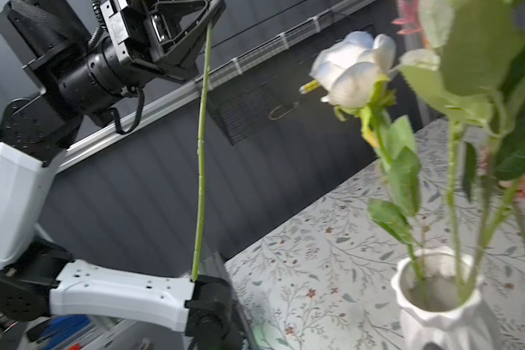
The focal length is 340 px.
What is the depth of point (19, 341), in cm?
94.9
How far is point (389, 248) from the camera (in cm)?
64.9
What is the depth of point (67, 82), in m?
0.37
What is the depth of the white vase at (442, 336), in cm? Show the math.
Real size ≈ 7.3 cm
Edge pixels: (407, 345), (498, 324)
Apparent size = √((498 - 407)² + (345 - 324)²) = 93 px
Depth = focal length × real size / apparent size = 340 × 7.3 / 93 = 26.7 cm
